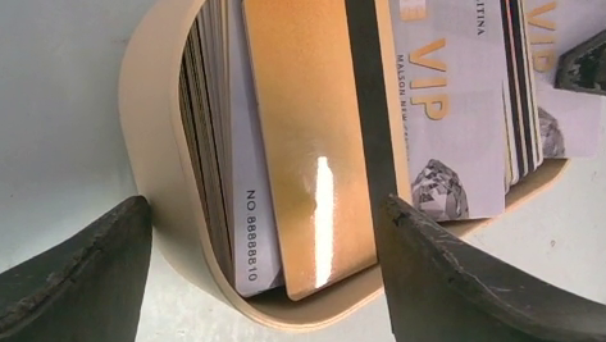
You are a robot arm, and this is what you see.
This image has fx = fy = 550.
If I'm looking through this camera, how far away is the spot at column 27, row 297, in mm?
79 millimeters
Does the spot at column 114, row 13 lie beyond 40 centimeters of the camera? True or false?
false
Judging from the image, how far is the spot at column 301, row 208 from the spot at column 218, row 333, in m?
0.059 meters
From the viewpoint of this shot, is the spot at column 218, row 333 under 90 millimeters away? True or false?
false
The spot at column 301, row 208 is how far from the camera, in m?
0.155 meters
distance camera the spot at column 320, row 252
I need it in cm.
16.0 centimeters
